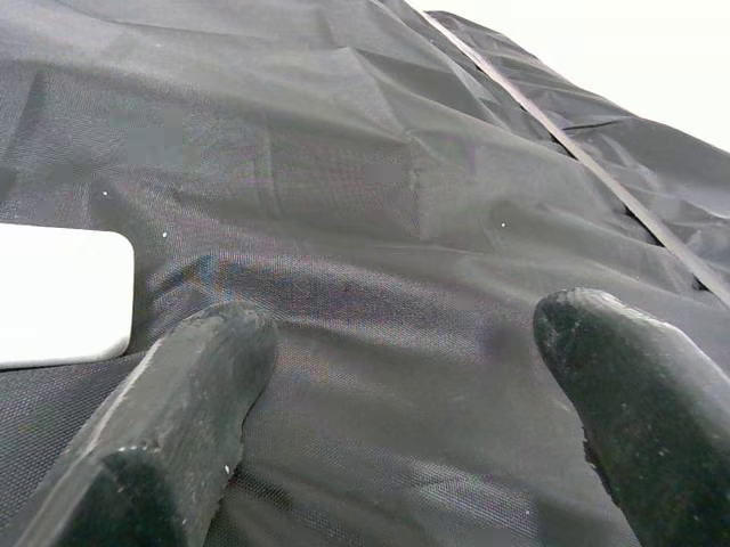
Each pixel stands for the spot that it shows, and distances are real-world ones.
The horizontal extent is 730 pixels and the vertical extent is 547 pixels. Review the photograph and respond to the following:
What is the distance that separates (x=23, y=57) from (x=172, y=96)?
4.3cm

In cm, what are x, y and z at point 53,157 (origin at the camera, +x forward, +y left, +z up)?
(12.4, 8.4, 3.0)

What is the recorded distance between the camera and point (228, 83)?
17.6 cm

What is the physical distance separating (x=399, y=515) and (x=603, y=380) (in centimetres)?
4.8

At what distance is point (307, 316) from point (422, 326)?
0.032m

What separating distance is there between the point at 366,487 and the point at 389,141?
131 mm

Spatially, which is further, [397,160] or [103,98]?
[397,160]

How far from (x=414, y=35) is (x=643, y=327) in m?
0.291

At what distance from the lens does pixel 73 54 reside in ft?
0.509

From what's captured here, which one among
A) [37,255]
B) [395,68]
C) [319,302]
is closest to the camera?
[37,255]

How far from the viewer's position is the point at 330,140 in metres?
0.172

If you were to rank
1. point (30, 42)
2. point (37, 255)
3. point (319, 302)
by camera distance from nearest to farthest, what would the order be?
point (37, 255), point (319, 302), point (30, 42)

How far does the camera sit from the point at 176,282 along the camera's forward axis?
0.114 metres

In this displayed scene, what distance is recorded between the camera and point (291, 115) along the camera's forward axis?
172mm

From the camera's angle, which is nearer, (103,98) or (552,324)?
(552,324)

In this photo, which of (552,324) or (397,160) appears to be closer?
(552,324)

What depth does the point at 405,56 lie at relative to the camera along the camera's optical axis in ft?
0.915

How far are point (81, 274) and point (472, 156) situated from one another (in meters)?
0.158

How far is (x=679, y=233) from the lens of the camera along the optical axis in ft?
0.754

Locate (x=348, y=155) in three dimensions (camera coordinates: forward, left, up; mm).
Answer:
(171, 6, 42)

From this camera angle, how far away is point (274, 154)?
0.157m

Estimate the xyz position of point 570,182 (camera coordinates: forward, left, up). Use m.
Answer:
(0.216, -0.098, 0.041)

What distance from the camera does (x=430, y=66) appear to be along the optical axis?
10.85 inches
